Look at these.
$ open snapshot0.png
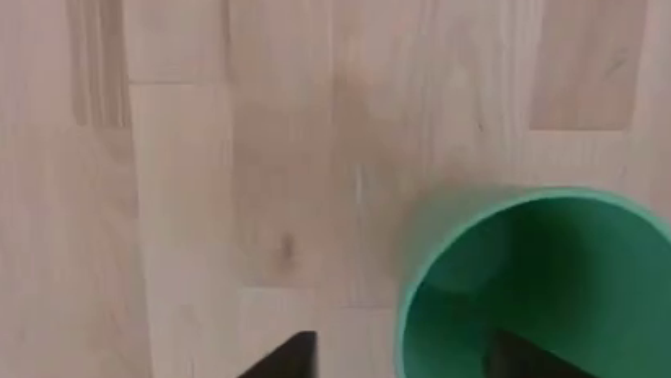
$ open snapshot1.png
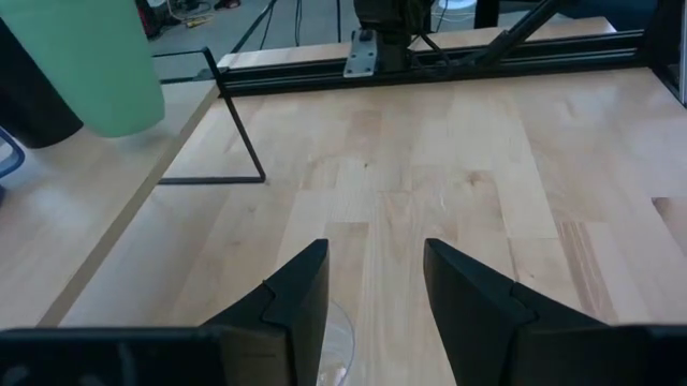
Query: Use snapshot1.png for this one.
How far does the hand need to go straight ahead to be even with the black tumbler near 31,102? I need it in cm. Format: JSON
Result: {"value_cm": 21.0}
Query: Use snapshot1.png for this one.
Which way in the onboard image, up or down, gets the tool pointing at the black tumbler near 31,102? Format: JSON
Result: {"value": "up"}
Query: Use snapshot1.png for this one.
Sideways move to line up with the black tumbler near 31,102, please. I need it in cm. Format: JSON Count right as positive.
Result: {"right_cm": -28.3}
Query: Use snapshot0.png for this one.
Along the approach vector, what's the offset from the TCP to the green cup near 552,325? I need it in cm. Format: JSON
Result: {"value_cm": 9.1}
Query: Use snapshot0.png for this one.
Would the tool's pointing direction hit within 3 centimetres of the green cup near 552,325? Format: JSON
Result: {"value": false}
